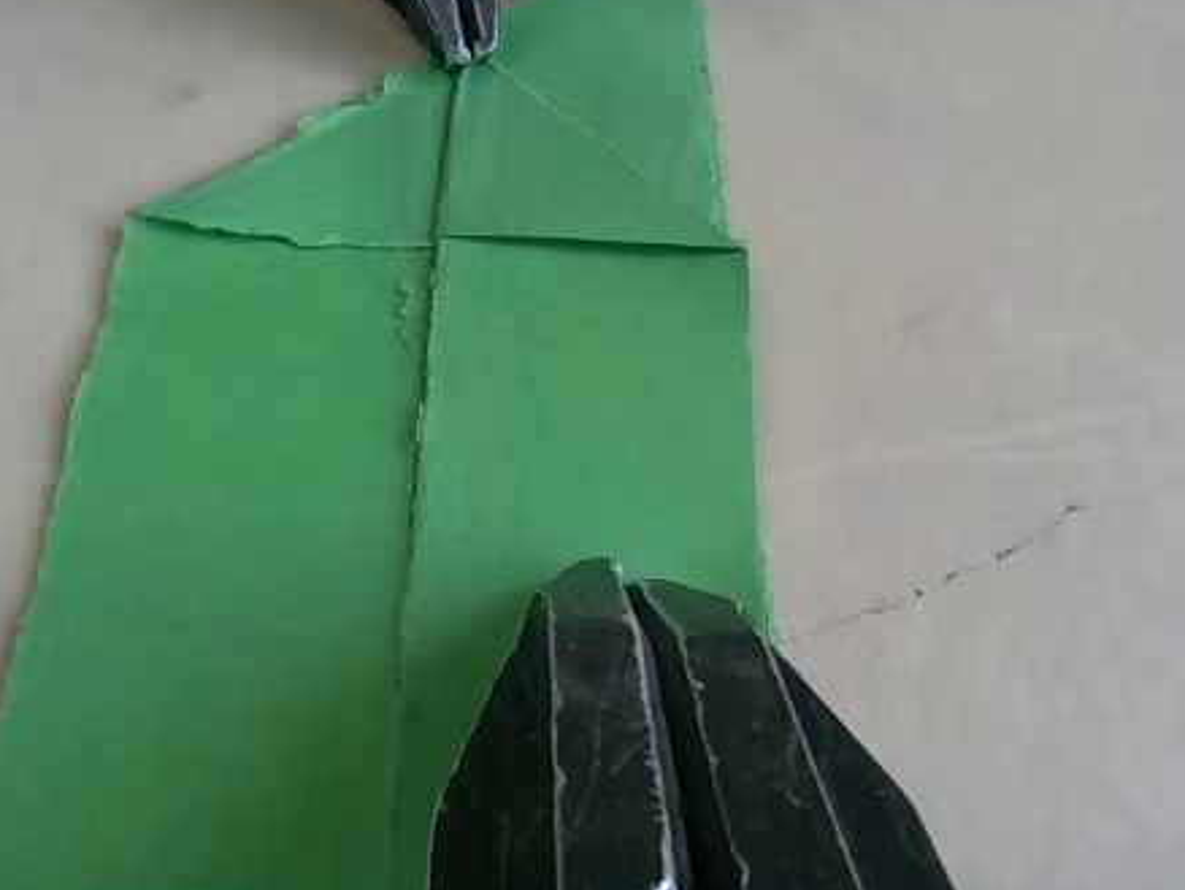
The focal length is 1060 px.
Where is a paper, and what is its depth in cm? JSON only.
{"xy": [423, 361], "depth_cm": 11.9}
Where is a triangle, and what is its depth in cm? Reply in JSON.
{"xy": [531, 174], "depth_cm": 13.3}
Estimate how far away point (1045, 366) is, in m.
0.123
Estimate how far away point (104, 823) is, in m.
0.093
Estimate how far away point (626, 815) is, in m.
0.062
